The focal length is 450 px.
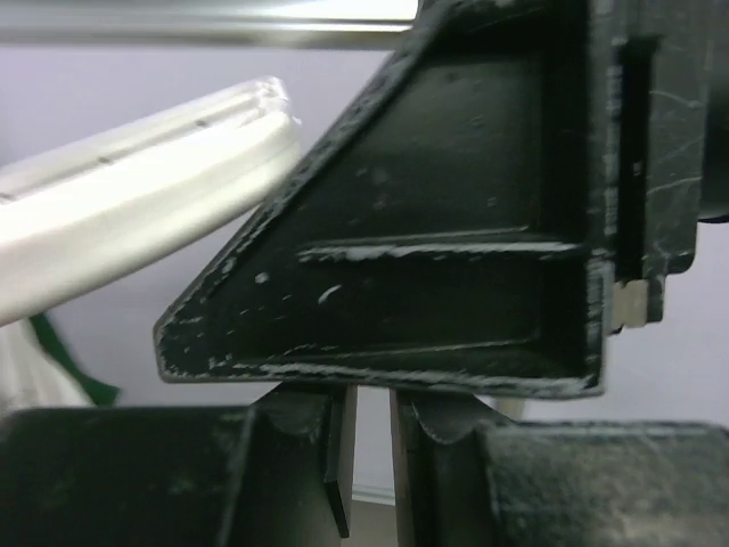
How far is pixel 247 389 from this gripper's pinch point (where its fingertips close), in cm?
56.6

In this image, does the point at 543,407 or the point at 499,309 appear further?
the point at 543,407

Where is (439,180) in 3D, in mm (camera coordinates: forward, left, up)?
(84, -13, 18)

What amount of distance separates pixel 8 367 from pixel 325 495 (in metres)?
0.463

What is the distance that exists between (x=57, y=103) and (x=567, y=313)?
633 mm

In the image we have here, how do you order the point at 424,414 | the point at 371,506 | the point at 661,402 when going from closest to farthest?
1. the point at 424,414
2. the point at 661,402
3. the point at 371,506

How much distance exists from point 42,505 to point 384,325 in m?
0.064

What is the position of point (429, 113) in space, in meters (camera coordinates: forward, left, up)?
(0.082, -0.011, 0.030)

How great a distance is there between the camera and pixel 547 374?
8.0cm

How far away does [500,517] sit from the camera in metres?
0.031

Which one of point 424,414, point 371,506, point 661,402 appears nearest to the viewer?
point 424,414

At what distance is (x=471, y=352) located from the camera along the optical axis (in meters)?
0.086

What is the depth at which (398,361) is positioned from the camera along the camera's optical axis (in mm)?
87

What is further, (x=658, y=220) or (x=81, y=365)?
(x=81, y=365)

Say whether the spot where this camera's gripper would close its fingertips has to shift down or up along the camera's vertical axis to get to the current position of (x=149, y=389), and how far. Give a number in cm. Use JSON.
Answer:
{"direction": "down", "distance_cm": 16.5}

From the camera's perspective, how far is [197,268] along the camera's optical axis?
0.589 metres

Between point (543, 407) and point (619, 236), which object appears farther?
point (543, 407)

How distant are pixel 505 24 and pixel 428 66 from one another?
14 millimetres

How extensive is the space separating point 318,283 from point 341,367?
17 millimetres

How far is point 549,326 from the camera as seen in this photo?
0.084m

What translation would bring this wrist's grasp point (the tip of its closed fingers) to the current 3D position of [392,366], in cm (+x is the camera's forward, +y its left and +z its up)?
(-6.3, -0.3, 0.1)

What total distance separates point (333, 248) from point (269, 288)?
0.60 inches

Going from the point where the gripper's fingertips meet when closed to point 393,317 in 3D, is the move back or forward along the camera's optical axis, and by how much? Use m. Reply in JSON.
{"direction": "back", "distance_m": 0.061}

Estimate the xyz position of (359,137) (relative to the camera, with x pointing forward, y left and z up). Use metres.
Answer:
(0.083, 0.002, 0.025)

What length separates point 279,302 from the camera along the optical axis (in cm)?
8.9

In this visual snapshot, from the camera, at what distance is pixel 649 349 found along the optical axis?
513mm

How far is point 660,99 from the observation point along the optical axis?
0.070m
